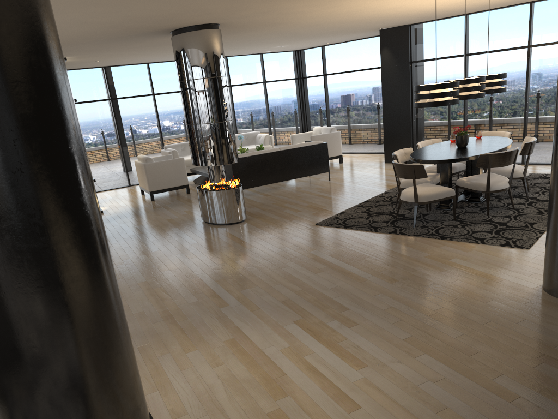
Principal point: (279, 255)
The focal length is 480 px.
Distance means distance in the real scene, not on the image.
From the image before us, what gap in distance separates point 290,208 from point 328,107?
6043 millimetres

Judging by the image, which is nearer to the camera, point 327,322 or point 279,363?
point 279,363

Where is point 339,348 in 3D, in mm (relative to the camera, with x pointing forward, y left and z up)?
(3520, -445, -682)

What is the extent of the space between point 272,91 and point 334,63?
177cm

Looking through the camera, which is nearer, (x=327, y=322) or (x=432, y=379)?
(x=432, y=379)

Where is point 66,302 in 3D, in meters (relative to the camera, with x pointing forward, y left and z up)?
(2.06, 0.91, -0.20)

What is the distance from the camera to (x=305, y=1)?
18.2 feet

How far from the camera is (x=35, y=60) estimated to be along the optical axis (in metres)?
1.82

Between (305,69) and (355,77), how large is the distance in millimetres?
1568

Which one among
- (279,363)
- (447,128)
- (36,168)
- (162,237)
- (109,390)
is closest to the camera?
(36,168)

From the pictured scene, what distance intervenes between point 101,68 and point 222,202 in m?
6.01

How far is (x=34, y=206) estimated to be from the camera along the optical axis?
1916mm

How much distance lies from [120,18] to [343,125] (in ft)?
27.1

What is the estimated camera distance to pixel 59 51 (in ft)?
6.34

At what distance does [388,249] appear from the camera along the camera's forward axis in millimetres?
5426

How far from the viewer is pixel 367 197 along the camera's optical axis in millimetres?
7859

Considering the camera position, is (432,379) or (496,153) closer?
(432,379)

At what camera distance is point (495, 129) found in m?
9.12

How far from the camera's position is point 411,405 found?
2832 millimetres

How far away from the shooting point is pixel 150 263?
5883 millimetres

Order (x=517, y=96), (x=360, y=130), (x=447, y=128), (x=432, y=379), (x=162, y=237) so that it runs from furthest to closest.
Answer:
(x=360, y=130) > (x=447, y=128) > (x=517, y=96) > (x=162, y=237) > (x=432, y=379)

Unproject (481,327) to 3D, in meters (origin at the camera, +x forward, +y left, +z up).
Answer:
(3.59, -1.51, -0.53)

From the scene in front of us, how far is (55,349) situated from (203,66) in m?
5.26
